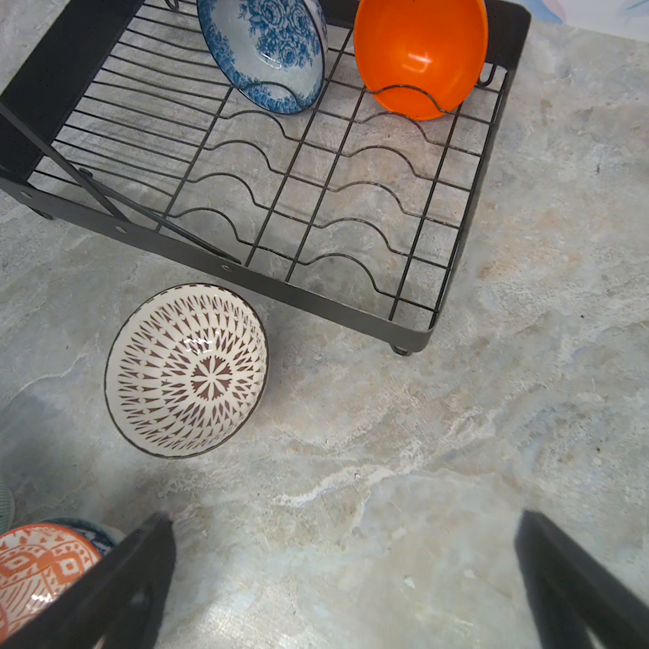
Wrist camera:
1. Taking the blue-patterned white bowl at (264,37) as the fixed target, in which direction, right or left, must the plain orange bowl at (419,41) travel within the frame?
Left.
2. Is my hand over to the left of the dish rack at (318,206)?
No.
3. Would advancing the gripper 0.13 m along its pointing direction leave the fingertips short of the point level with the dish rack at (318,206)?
Yes.
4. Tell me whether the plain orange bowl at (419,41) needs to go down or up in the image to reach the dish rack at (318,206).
Down.
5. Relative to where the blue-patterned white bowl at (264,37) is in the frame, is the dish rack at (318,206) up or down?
Down.
